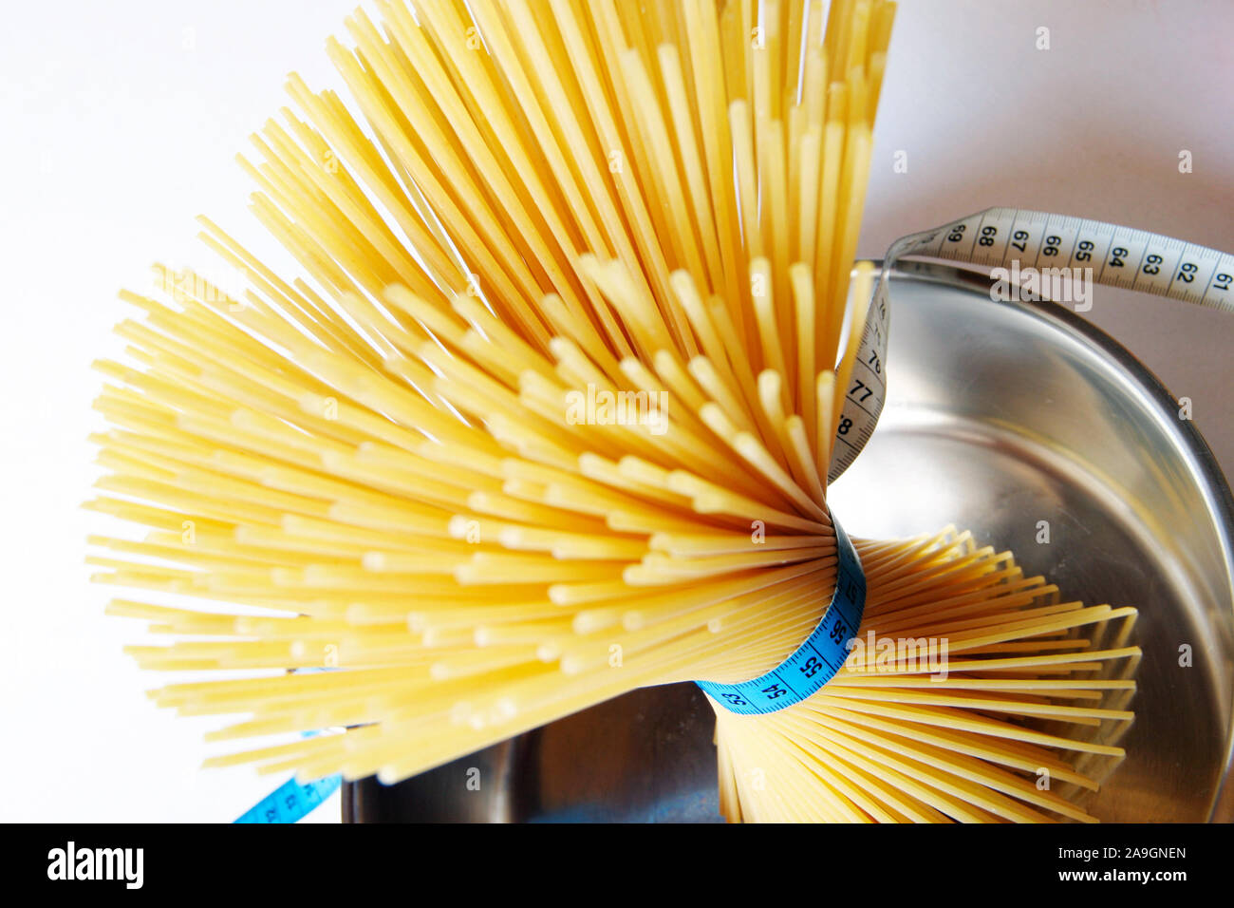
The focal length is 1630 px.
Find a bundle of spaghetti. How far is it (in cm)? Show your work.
Location: (945, 701)
Edge pixels: (719, 779), (1127, 641)
Span in the image = √((1127 - 719)² + (779 - 641)²) = 431 px
Actual span ≈ 11.6 cm
Distance from the camera = focal length × actual span / span in the image = 1630 × 11.6 / 431 = 43.9 cm
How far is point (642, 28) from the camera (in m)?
0.39
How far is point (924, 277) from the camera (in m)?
0.50
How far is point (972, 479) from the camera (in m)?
0.55
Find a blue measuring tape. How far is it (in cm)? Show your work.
Location: (809, 652)
Edge pixels: (749, 714), (863, 574)
Span in the image = √((863 - 749)² + (714 - 574)²) = 181 px
Actual span ≈ 4.6 cm
Distance from the camera = focal length × actual span / span in the image = 1630 × 4.6 / 181 = 41.4 cm
